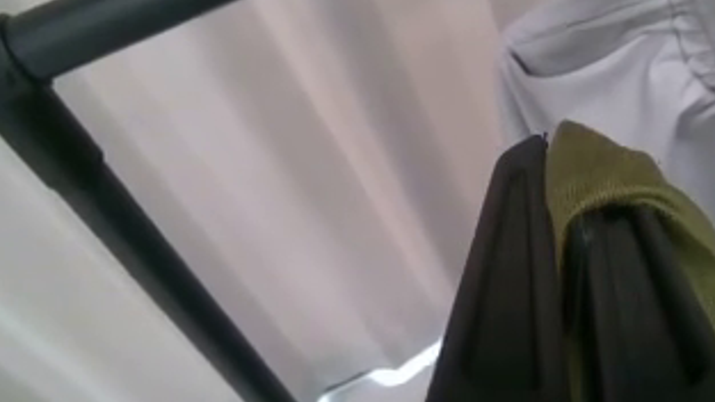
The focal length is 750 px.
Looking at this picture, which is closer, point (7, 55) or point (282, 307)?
point (7, 55)

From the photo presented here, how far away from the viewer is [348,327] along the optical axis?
144.3 centimetres

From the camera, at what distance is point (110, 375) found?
138.4 cm

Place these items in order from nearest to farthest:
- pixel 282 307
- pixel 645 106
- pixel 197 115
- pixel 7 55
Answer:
1. pixel 7 55
2. pixel 645 106
3. pixel 197 115
4. pixel 282 307

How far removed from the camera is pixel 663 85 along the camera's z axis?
1.339ft

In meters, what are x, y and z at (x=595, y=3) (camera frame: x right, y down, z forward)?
(0.139, -0.115, 0.414)

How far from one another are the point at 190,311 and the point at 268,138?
0.792m

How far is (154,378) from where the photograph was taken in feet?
4.641

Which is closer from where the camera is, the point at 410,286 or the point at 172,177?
the point at 172,177

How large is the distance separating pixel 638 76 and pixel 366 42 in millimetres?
667

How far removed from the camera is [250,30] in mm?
1013

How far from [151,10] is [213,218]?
960 millimetres

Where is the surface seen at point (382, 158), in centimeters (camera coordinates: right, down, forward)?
(4.5, -6.6, 118.6)

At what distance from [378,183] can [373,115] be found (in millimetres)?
137

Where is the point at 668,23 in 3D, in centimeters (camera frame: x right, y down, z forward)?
(17.4, -9.9, 38.9)

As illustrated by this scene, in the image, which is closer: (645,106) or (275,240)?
(645,106)

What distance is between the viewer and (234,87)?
1.062 m

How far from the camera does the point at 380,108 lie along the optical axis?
1.122 metres

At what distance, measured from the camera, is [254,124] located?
3.629 ft

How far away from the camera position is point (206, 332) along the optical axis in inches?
14.21

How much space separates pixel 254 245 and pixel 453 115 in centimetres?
38.9

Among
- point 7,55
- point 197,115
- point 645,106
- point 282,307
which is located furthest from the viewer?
point 282,307

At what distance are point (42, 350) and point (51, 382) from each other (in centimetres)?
8.5
